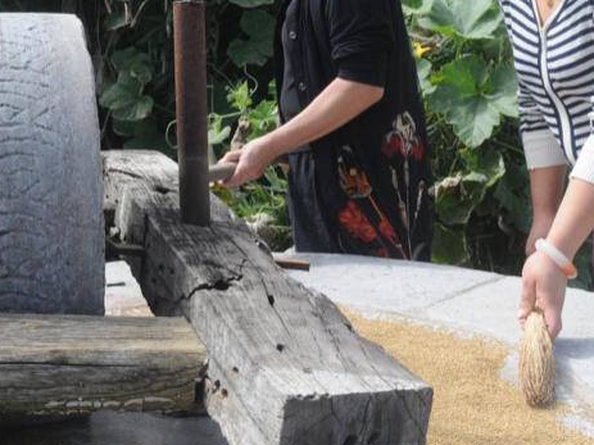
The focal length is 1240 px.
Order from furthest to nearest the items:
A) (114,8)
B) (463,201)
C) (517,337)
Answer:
(114,8) > (463,201) > (517,337)

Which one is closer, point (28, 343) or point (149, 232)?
point (28, 343)

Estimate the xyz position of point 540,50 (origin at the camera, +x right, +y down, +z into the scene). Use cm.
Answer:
(46, -32, 234)

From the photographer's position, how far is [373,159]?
2.96 meters

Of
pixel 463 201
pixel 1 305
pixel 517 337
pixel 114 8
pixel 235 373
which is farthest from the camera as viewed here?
pixel 114 8

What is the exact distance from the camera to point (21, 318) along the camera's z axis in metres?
1.64

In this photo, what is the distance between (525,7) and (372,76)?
0.51m

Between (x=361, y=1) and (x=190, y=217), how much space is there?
869mm

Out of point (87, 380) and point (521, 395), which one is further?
point (521, 395)

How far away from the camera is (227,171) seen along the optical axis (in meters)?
2.70

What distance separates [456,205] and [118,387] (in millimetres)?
3183

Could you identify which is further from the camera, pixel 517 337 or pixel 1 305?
pixel 517 337

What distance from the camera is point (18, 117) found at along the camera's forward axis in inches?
68.5

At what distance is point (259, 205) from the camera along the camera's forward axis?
494 centimetres

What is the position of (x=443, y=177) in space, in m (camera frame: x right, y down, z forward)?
(0.54, -0.17, 4.68)

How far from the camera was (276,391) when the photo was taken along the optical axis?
4.35 ft

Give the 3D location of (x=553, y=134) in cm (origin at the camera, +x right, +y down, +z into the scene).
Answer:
(51, -18, 248)

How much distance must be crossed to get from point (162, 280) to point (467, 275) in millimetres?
1286

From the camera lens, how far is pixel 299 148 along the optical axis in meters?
2.97

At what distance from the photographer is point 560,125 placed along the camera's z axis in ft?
7.91

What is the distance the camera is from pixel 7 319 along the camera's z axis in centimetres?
163

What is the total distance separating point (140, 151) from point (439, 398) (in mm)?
1029

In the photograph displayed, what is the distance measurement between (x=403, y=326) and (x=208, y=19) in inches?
121
